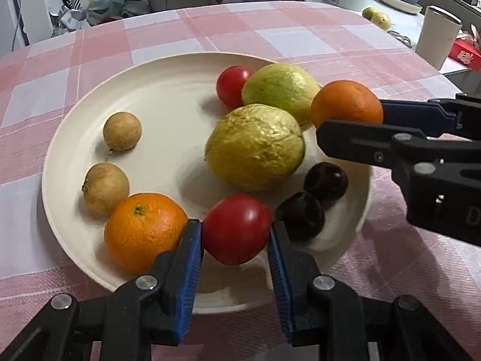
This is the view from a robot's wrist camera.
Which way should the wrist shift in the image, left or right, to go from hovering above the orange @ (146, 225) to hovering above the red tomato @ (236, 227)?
Right.
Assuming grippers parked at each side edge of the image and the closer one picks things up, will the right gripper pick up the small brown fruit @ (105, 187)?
No.
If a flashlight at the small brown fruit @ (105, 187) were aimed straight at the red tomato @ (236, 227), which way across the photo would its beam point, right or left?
Right.
